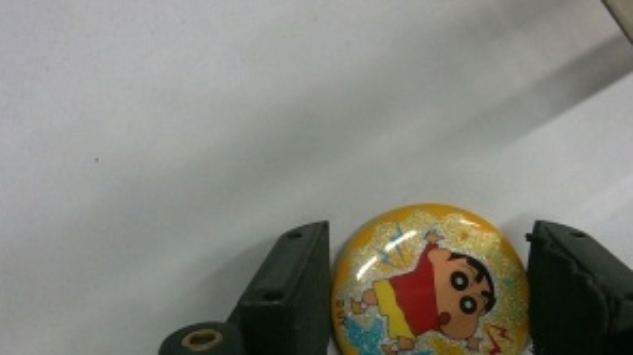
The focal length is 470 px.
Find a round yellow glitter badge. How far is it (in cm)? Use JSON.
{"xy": [428, 302], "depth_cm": 9.0}
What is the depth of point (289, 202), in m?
0.111
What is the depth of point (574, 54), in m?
0.120
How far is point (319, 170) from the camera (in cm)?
11.3
